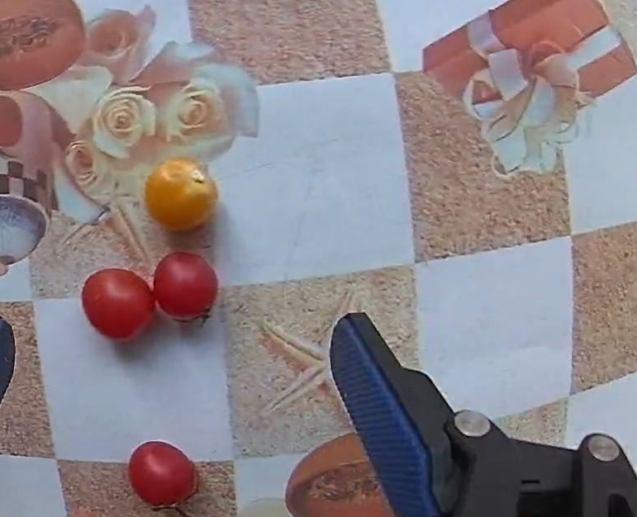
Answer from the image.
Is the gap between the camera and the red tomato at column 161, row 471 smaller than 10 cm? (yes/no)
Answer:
no
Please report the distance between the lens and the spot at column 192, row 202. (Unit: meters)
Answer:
That's 0.144 m.
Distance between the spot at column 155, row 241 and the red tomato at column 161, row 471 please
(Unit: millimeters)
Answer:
Around 76 mm.
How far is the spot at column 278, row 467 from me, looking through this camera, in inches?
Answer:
6.7 in, roughly.
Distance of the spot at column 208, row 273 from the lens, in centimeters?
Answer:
Its depth is about 15.1 cm.
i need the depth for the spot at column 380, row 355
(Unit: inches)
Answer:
Depth: 4.0 in.
